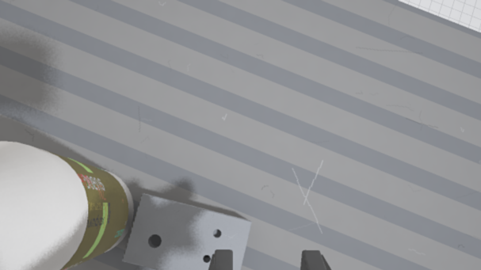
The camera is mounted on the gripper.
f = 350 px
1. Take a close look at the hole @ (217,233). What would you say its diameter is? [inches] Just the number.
0.2
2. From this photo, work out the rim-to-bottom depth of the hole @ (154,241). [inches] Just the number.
0.4
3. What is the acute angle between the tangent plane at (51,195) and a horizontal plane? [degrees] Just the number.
62
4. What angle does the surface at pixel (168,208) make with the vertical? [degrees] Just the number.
90
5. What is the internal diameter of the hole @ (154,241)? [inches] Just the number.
0.3
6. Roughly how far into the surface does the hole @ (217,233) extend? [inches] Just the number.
0.2
